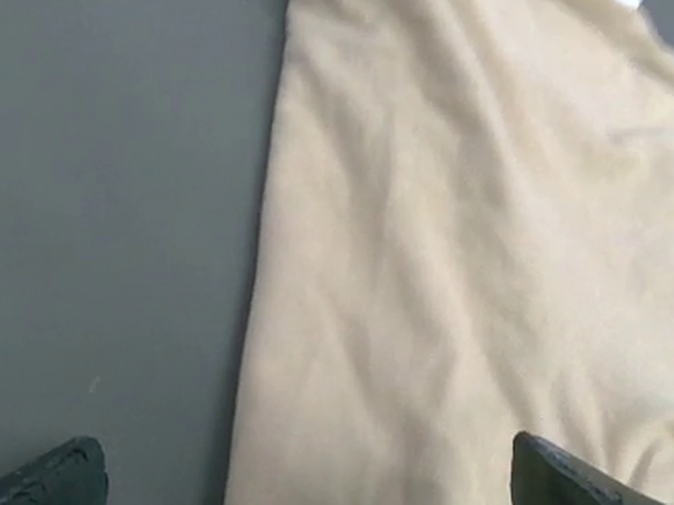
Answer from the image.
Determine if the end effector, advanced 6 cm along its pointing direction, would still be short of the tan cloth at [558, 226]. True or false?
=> true
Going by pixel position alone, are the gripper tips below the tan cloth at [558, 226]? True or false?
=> True.
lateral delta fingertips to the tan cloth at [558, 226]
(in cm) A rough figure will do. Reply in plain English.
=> To be in line with the tan cloth at [558, 226], the fingertips should slide 8 cm to the right.
